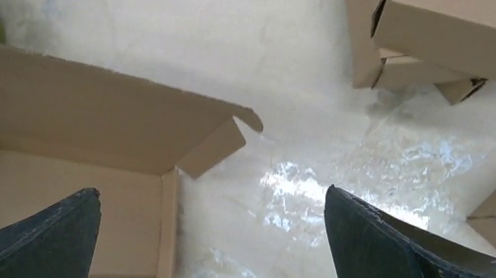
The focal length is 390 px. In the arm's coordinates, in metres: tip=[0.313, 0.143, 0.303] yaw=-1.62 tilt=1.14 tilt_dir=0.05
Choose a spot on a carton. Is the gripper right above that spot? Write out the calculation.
Carton: pixel (448, 10)
Spot straight below the gripper: (268, 229)
Offset right in the image ≈ 0.134 m
Offset up in the image ≈ 0.129 m
Image right, in the arm's axes = (cos(yaw), sin(yaw)) = (cos(-1.62), sin(-1.62)) = (-0.049, -0.999)
Image up, in the arm's axes = (-sin(yaw), cos(yaw)) = (0.999, -0.049)
Move = offset right × image right + offset up × image up = 0.134 × (-0.049, -0.999) + 0.129 × (0.999, -0.049) = (0.122, -0.140) m
New position = tip + move = (0.313, 0.143) + (0.122, -0.140) = (0.435, 0.003) m
Distance to move = √(0.122² + (-0.140)²) = 0.186 m
Lined up (within 0.02 m)? 0.186 ≥ 0.02, so no
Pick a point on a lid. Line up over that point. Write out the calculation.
Lid: pixel (100, 115)
Spot straight below the gripper: (268, 229)
Offset right in the image ≈ -0.118 m
Offset up in the image ≈ 0.083 m
Image right, in the arm's axes = (cos(yaw), sin(yaw)) = (cos(-1.62), sin(-1.62)) = (-0.049, -0.999)
Image up, in the arm's axes = (-sin(yaw), cos(yaw)) = (0.999, -0.049)
Move = offset right × image right + offset up × image up = -0.118 × (-0.049, -0.999) + 0.083 × (0.999, -0.049) = (0.089, 0.114) m
New position = tip + move = (0.313, 0.143) + (0.089, 0.114) = (0.402, 0.257) m
Distance to move = √(0.089² + 0.114²) = 0.145 m
Lined up before the move (within 0.02 m)? 0.145 ≥ 0.02, so no
